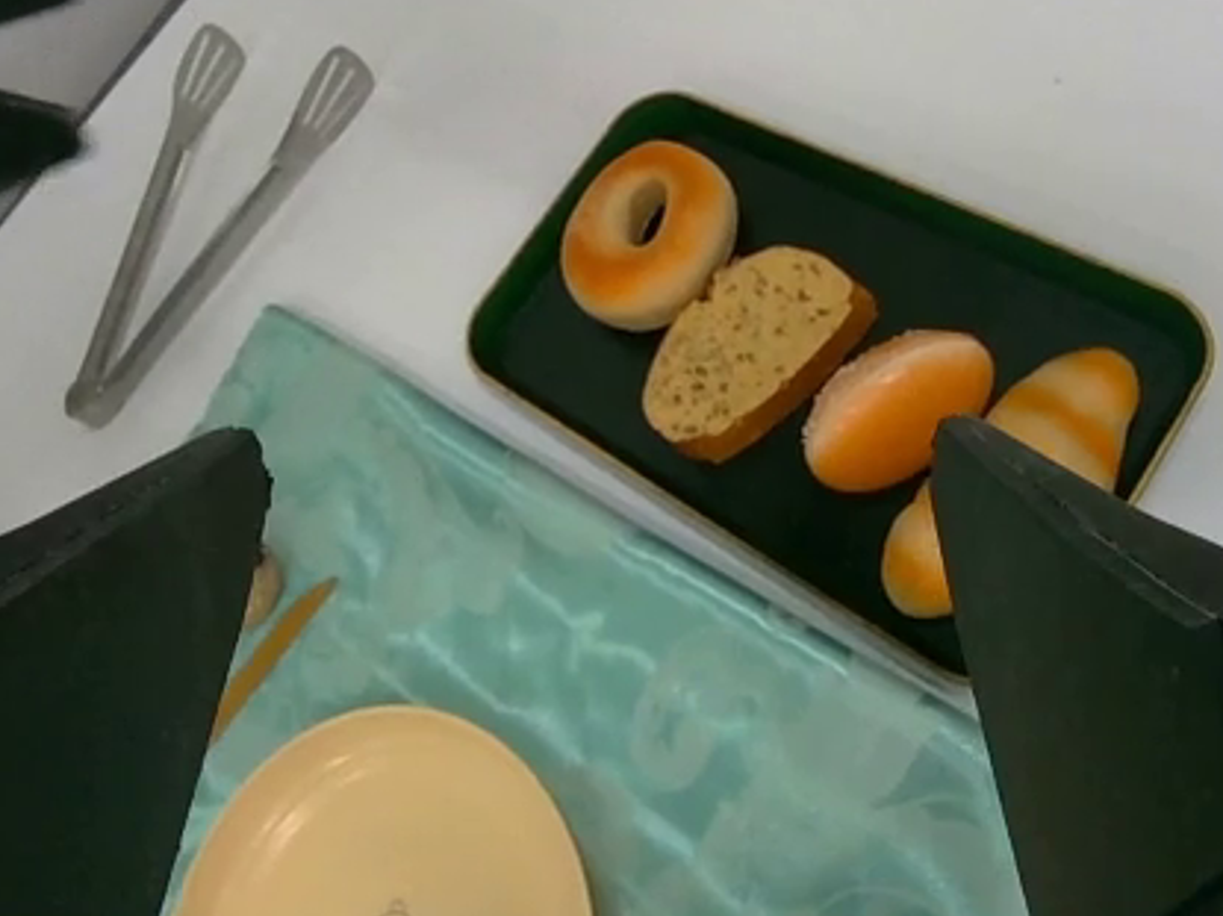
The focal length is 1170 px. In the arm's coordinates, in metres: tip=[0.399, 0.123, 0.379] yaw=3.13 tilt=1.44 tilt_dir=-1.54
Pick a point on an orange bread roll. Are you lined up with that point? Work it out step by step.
Orange bread roll: pixel (876, 413)
Where the gripper would land if lowered vertically: (937, 820)
Gap right in the picture ≈ 0.003 m
Gap up in the picture ≈ 0.143 m
Picture right, in the arm's axes = (cos(yaw), sin(yaw)) = (cos(3.13), sin(3.13)) = (-1.000, 0.012)
Picture up, in the arm's axes = (-sin(yaw), cos(yaw)) = (-0.012, -1.000)
Move = gap right × picture right + gap up × picture up = 0.003 × (-1.000, 0.012) + 0.143 × (-0.012, -1.000) = (-0.005, -0.143) m
Goal = tip + move = (0.399, 0.123) + (-0.005, -0.143) = (0.394, -0.020) m
Length of the move = √((-0.005)² + (-0.143)²) = 0.143 m
Lined up (within 0.02 m)? 0.143 ≥ 0.02, so no
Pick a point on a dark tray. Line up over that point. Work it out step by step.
Dark tray: pixel (941, 266)
Where the gripper would land if lowered vertically: (937, 820)
Gap right in the picture ≈ 0.036 m
Gap up in the picture ≈ 0.230 m
Picture right, in the arm's axes = (cos(yaw), sin(yaw)) = (cos(3.13), sin(3.13)) = (-1.000, 0.012)
Picture up, in the arm's axes = (-sin(yaw), cos(yaw)) = (-0.012, -1.000)
Move = gap right × picture right + gap up × picture up = 0.036 × (-1.000, 0.012) + 0.230 × (-0.012, -1.000) = (-0.039, -0.230) m
Goal = tip + move = (0.399, 0.123) + (-0.039, -0.230) = (0.360, -0.107) m
Length of the move = √((-0.039)² + (-0.230)²) = 0.233 m
Lined up already (within 0.02 m)? 0.233 ≥ 0.02, so no
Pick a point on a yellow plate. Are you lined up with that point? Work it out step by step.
Yellow plate: pixel (390, 855)
Where the gripper would land if lowered vertically: (937, 820)
Gap right in the picture ≈ -0.230 m
Gap up in the picture ≈ -0.001 m
Picture right, in the arm's axes = (cos(yaw), sin(yaw)) = (cos(3.13), sin(3.13)) = (-1.000, 0.012)
Picture up, in the arm's axes = (-sin(yaw), cos(yaw)) = (-0.012, -1.000)
Move = gap right × picture right + gap up × picture up = -0.230 × (-1.000, 0.012) + (-0.001) × (-0.012, -1.000) = (0.230, -0.002) m
Goal = tip + move = (0.399, 0.123) + (0.230, -0.002) = (0.629, 0.121) m
Length of the move = √(0.230² + (-0.002)²) = 0.230 m
Lined up (within 0.02 m)? 0.230 ≥ 0.02, so no
